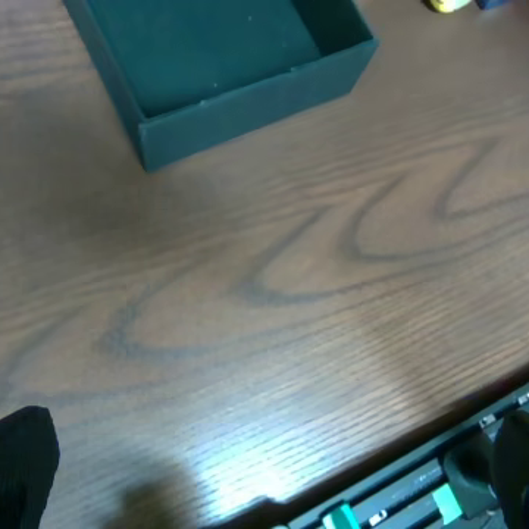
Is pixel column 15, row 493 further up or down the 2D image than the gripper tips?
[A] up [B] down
B

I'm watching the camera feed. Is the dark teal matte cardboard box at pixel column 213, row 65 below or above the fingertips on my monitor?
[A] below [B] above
B

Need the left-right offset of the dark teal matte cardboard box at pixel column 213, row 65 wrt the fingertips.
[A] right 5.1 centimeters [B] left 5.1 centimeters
B

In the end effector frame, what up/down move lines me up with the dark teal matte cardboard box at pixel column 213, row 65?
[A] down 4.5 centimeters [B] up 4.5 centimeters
B

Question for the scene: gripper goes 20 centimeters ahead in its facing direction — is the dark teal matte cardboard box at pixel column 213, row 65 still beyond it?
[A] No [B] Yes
B

